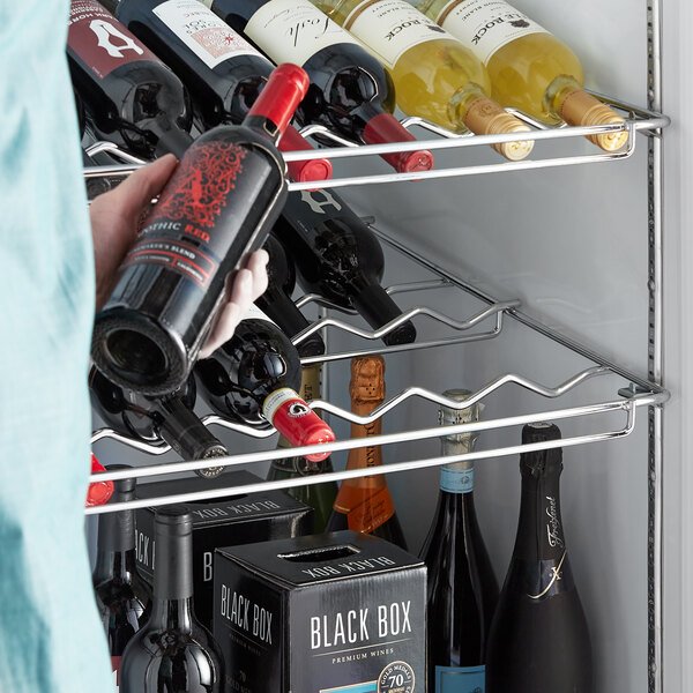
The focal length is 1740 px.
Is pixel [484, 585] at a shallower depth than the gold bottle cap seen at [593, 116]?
No.
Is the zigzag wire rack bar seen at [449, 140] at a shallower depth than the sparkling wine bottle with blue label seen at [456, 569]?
Yes.
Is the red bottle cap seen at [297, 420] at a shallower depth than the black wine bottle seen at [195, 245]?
No.
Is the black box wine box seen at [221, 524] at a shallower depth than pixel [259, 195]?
No.
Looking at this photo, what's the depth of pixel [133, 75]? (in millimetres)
1315 millimetres.
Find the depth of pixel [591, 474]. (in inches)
58.6 inches.
